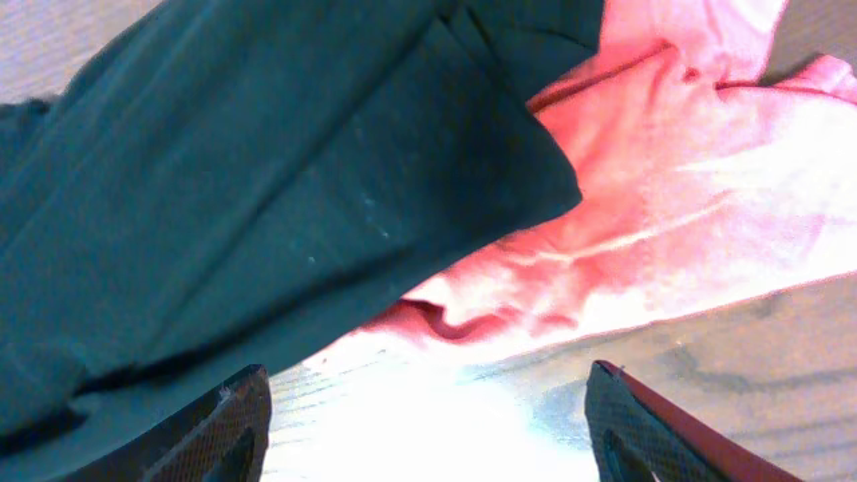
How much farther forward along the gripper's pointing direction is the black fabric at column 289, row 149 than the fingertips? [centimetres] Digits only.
16.6
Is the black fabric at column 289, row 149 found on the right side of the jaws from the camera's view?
no
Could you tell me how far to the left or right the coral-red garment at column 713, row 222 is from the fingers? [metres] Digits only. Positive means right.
0.151
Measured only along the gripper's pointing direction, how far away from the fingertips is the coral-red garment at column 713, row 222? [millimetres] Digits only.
140
